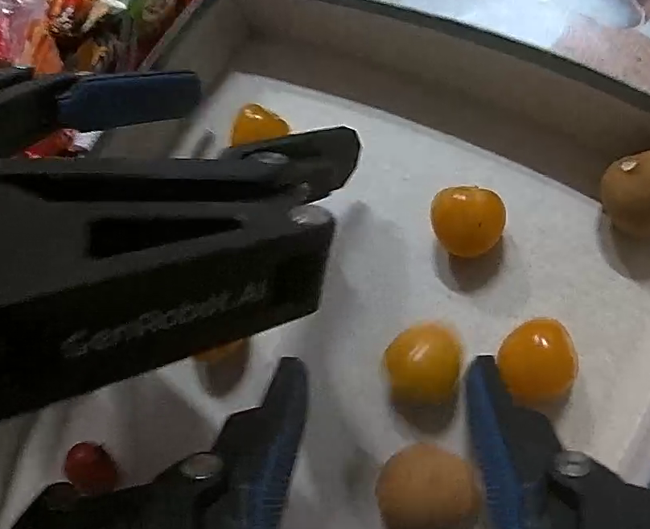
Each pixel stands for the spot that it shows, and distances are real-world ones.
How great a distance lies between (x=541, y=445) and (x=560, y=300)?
0.200 feet

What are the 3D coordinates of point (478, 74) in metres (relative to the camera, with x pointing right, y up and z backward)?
(0.048, 0.060, -0.144)

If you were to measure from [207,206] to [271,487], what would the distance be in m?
0.048

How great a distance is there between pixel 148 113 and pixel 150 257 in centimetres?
11.8

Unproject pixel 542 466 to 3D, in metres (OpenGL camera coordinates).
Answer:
(0.037, -0.036, -0.076)

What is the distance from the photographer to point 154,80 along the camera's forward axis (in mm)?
162

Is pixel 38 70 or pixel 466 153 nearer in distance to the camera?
pixel 466 153

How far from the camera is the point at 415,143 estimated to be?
0.161m

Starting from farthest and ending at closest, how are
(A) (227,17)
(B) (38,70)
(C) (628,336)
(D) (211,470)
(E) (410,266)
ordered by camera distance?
1. (B) (38,70)
2. (A) (227,17)
3. (E) (410,266)
4. (C) (628,336)
5. (D) (211,470)

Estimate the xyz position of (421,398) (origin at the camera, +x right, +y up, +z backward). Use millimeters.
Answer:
(26, -36, -129)

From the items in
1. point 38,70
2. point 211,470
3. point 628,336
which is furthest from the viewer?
point 38,70

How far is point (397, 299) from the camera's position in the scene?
0.488 ft

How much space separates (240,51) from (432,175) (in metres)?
0.108

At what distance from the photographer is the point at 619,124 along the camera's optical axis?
0.391 feet

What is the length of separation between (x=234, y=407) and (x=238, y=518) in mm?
90

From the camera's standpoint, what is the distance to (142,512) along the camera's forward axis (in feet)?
0.222

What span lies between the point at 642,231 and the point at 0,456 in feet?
0.891

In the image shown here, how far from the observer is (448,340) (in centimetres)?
12.8

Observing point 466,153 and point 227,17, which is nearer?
point 466,153

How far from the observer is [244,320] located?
8.3cm

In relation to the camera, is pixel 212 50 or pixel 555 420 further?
pixel 212 50

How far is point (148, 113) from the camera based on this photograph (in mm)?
166

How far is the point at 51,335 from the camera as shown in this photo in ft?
0.193
